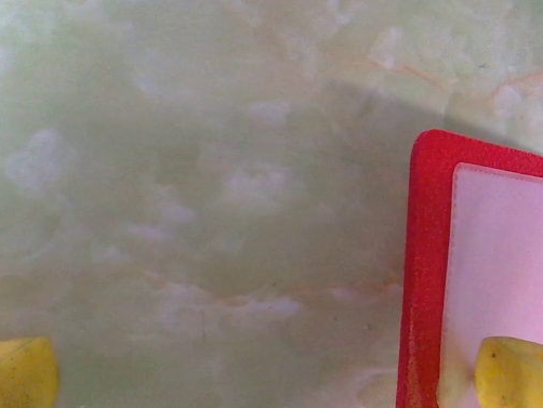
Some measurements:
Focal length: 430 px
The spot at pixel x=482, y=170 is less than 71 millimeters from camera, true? No
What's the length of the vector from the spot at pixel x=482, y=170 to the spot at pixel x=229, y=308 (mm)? 76 millimeters
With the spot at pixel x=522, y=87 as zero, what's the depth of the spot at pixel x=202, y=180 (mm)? -24 millimeters
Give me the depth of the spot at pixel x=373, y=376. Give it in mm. 114 millimeters
